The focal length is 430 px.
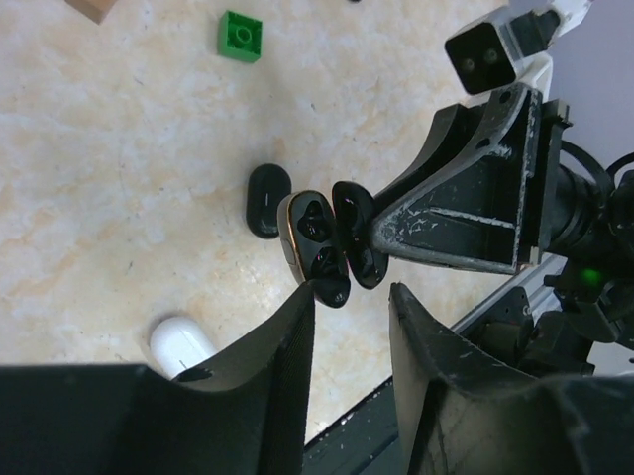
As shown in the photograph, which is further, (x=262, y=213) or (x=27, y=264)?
(x=262, y=213)

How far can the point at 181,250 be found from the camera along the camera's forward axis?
0.364 metres

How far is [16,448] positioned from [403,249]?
6.85 inches

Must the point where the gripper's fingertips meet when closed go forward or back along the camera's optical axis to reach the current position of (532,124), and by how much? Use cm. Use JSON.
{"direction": "forward", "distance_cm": 6.5}

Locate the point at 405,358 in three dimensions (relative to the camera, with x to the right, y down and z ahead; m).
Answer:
(0.021, 0.028, 0.098)

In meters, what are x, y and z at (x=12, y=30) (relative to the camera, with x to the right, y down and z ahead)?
(-0.206, -0.141, 0.307)

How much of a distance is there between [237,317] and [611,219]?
0.981 feet

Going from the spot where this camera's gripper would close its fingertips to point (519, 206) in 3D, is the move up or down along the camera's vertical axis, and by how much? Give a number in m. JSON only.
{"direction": "up", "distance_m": 0.035}

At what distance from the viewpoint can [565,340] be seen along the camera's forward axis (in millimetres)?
428

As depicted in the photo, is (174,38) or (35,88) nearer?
(35,88)

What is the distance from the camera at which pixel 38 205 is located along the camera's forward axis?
1.033ft

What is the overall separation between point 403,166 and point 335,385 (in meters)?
0.251

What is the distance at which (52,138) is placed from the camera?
31.8cm

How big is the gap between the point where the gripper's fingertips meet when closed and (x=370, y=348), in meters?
0.334

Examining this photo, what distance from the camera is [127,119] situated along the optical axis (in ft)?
1.124

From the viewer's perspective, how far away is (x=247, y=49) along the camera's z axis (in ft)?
1.232

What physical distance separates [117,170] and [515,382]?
0.342 m

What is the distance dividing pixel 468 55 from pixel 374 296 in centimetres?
27.4

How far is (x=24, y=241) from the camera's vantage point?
311mm

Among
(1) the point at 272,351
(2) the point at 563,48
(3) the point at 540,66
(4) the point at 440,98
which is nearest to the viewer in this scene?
(1) the point at 272,351

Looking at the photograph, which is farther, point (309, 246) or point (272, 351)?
point (309, 246)

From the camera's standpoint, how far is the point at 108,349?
338mm

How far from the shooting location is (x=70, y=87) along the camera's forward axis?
0.324 meters

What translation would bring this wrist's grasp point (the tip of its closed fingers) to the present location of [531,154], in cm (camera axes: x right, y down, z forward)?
(9.9, -6.2, 6.4)

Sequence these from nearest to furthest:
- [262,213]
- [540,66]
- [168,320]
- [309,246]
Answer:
[309,246] → [540,66] → [168,320] → [262,213]

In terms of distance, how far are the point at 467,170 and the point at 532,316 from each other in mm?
475

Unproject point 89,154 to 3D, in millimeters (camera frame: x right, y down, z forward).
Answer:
(-168, -61, 330)
